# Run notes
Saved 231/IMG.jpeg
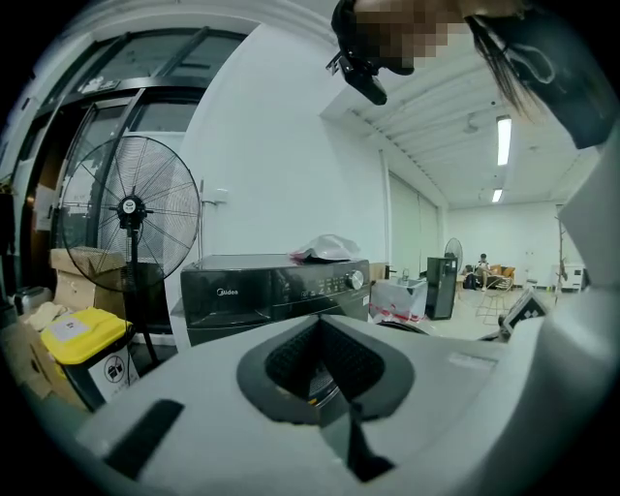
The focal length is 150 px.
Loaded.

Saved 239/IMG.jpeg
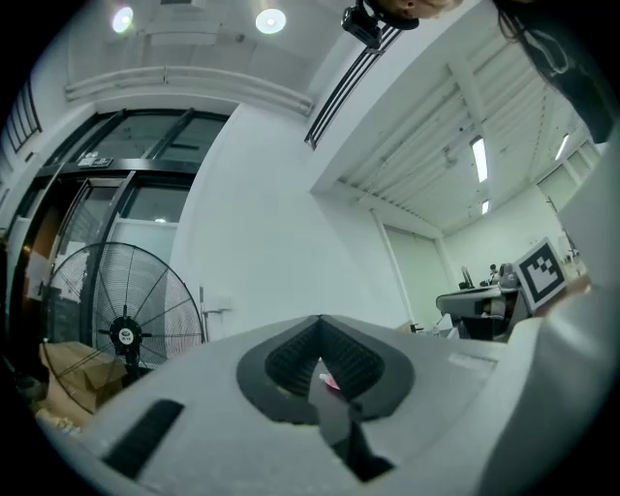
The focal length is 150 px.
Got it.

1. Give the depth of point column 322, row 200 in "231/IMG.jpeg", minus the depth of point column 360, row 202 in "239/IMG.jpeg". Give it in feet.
-2.3
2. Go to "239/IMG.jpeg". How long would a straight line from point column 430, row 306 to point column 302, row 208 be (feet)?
9.9
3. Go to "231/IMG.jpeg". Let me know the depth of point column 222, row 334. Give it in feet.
0.9
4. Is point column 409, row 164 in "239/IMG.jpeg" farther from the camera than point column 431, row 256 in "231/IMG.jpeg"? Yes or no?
no
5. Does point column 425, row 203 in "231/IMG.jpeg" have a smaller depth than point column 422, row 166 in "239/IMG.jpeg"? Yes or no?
no
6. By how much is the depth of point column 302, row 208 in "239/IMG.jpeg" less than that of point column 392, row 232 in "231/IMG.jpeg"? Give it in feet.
2.6
